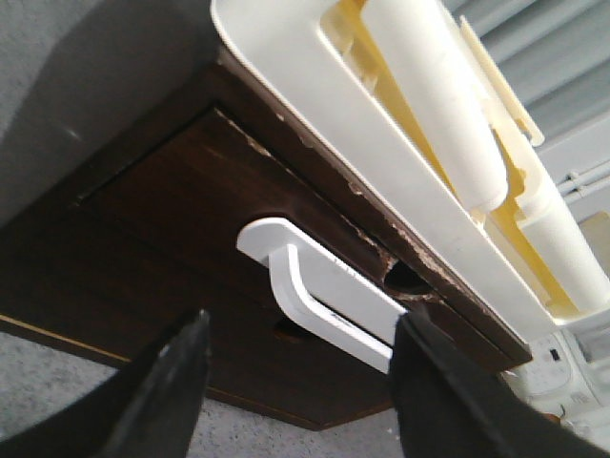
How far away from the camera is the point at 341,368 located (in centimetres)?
34.3

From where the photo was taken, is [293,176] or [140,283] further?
[140,283]

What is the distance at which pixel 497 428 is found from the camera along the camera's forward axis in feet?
0.226

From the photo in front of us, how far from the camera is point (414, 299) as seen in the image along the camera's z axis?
0.280 meters

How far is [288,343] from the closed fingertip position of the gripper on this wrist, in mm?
197

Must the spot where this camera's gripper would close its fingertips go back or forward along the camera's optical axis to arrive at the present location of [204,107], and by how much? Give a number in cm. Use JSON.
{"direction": "forward", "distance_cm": 5.3}

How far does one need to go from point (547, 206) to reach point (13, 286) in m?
0.276

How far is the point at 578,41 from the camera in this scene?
0.762 meters

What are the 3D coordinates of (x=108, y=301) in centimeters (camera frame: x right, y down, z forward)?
(-10.4, 4.8, 24.9)

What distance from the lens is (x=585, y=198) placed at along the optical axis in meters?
1.020

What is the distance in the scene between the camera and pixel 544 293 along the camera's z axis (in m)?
0.315

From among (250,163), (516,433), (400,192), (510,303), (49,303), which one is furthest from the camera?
(510,303)

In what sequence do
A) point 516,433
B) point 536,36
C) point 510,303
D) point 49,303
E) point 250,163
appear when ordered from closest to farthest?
point 516,433 → point 250,163 → point 49,303 → point 510,303 → point 536,36

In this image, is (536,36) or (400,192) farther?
(536,36)

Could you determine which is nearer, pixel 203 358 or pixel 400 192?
pixel 203 358

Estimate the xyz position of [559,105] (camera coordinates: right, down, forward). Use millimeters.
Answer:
(458, -189, 858)

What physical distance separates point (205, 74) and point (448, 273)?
0.579 feet

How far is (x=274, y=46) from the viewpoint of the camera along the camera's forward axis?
16.4cm

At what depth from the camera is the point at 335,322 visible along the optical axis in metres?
0.221

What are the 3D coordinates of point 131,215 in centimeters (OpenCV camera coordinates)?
(-7.5, 0.2, 20.3)

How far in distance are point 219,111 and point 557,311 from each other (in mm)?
284

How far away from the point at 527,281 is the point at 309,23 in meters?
0.223

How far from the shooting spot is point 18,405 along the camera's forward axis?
0.254 meters

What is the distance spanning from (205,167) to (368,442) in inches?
17.63

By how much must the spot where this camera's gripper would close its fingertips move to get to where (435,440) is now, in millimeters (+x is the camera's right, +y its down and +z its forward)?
(24, 9, -29)

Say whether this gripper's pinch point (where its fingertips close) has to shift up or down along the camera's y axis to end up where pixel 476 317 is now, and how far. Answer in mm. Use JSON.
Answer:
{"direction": "down", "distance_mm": 35}

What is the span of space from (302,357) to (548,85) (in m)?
0.726
